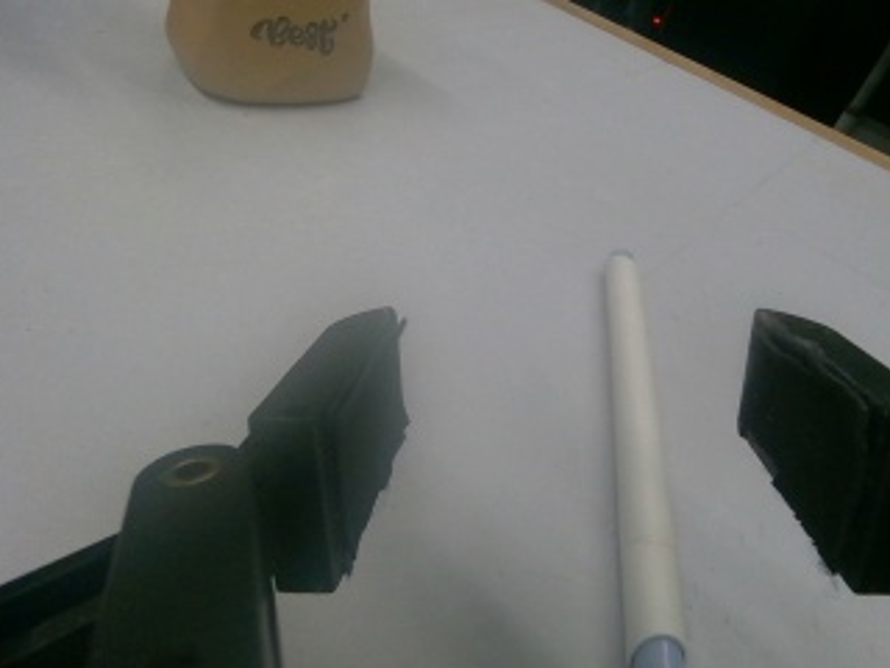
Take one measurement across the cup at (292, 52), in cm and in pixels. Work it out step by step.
Physical span ≈ 8.0 cm
Edge pixels: (173, 52), (371, 52)
Apparent span = 371 - 173 = 198 px
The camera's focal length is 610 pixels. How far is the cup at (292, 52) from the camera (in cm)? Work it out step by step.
Distance from the camera = focal length × physical span / apparent span = 610 × 8.0 / 198 = 24.6 cm
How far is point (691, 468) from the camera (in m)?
0.17
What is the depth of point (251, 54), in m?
0.24
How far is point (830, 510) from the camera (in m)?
0.08
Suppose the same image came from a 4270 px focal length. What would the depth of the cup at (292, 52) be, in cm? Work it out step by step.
Distance from the camera = focal length × physical span / apparent span = 4270 × 8.0 / 198 = 172.5 cm
